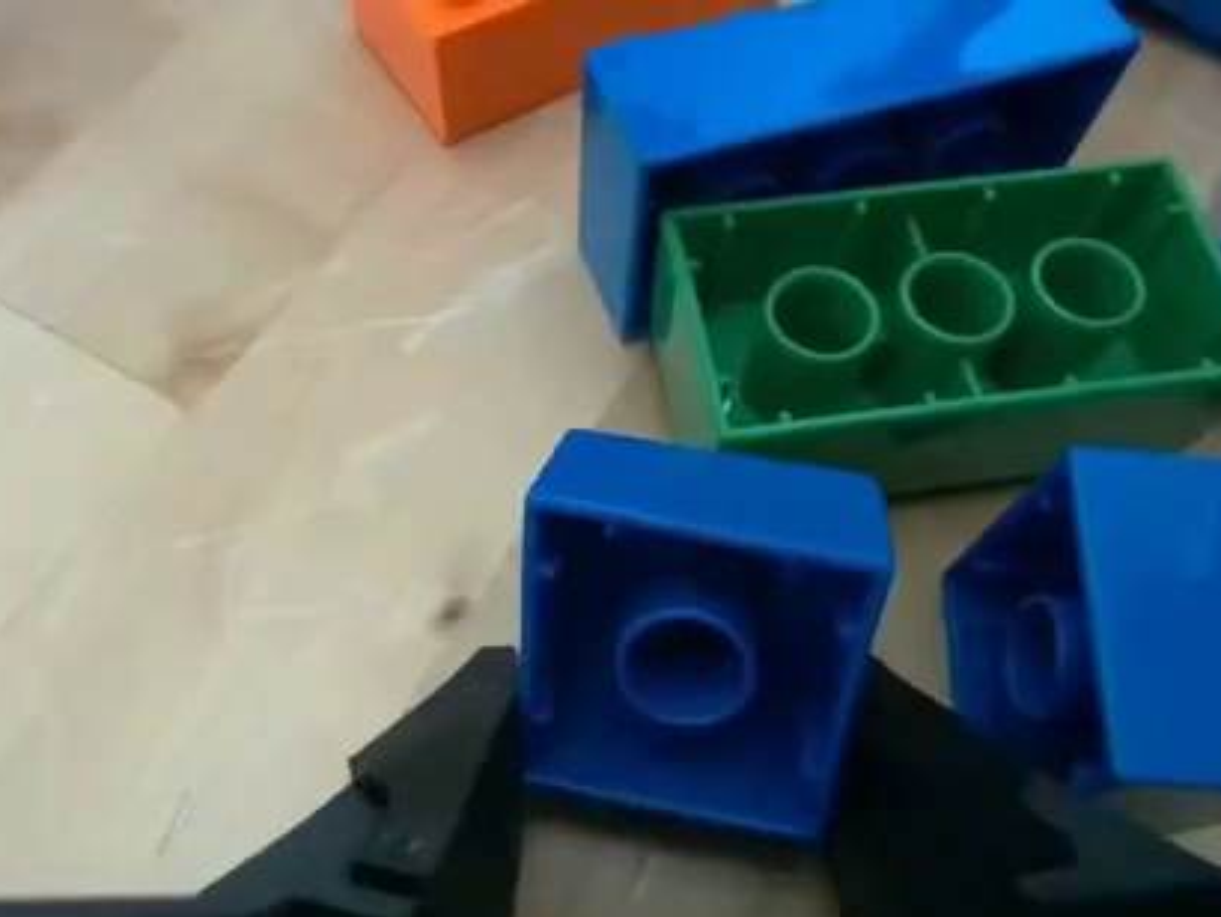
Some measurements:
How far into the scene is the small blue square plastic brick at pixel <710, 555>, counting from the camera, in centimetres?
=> About 9.1 cm
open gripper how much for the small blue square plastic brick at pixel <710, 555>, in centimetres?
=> About 3.1 cm
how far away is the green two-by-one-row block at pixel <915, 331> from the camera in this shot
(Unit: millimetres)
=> About 109 mm
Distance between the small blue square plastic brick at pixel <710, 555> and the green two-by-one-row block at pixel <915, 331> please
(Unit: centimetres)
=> About 4.1 cm
